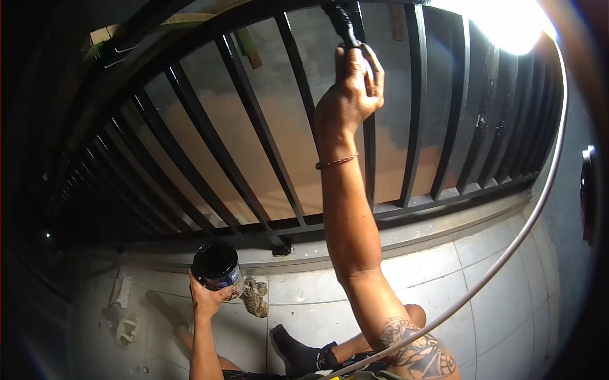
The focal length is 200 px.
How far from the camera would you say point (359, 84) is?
0.189 meters

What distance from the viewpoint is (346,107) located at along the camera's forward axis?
0.654ft

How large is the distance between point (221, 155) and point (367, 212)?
0.302 metres

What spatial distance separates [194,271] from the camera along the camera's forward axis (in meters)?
0.360

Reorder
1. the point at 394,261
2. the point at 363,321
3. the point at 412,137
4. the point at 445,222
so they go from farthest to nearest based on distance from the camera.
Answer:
the point at 394,261
the point at 445,222
the point at 412,137
the point at 363,321

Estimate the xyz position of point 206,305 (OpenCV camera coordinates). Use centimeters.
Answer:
(-19.0, 22.9, 32.9)

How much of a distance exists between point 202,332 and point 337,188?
0.395m

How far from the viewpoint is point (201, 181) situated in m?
0.447

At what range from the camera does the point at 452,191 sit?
18.55 inches

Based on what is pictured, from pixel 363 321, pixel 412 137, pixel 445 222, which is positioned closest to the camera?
pixel 363 321

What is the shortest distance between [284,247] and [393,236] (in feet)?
1.241

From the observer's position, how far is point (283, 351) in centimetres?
53.2

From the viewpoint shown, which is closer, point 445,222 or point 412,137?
point 412,137

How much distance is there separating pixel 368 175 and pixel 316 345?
590 mm

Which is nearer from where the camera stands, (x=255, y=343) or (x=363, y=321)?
(x=363, y=321)

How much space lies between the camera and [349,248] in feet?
0.879

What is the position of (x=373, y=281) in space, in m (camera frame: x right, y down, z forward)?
(0.112, 0.125, 0.251)

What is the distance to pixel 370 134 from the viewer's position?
33.0 cm

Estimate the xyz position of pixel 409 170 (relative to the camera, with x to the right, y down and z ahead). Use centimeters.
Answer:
(26.8, -6.2, 41.2)

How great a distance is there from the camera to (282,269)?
76.5 cm

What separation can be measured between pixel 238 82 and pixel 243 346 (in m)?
0.860

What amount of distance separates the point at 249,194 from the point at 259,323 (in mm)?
538

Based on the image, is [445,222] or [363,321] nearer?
[363,321]
